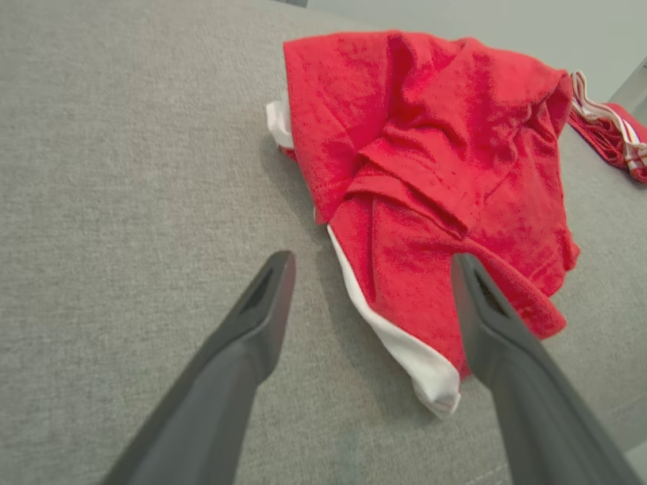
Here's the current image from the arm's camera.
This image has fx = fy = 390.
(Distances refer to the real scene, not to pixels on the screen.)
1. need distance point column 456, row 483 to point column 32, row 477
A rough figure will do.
~160 mm
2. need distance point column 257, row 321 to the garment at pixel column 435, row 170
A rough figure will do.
~124 mm
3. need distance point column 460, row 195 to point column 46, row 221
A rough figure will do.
~178 mm
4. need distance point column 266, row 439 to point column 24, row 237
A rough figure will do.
~124 mm
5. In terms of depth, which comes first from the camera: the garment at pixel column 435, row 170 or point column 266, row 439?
point column 266, row 439
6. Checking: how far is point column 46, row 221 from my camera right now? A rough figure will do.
About 166 mm.
